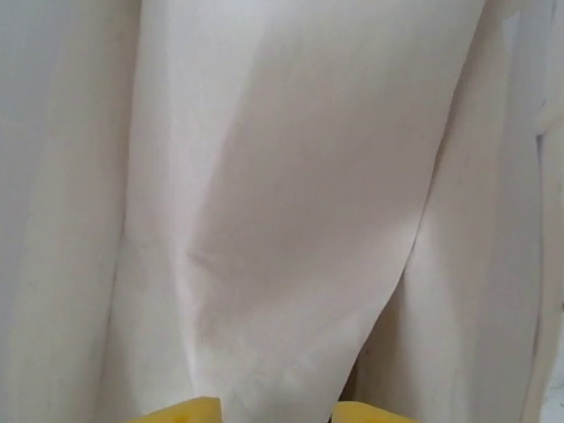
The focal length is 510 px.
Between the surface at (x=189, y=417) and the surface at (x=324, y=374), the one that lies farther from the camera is the surface at (x=324, y=374).
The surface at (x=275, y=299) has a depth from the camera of 12.8 cm.
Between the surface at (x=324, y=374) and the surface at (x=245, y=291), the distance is 2.9 cm.
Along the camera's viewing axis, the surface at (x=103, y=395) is 13.9 cm out.
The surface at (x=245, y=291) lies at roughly 12.6 cm from the camera.
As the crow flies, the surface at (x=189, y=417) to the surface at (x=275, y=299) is 5.1 cm.
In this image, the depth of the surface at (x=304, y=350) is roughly 12.7 cm.
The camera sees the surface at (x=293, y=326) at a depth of 12.8 cm.
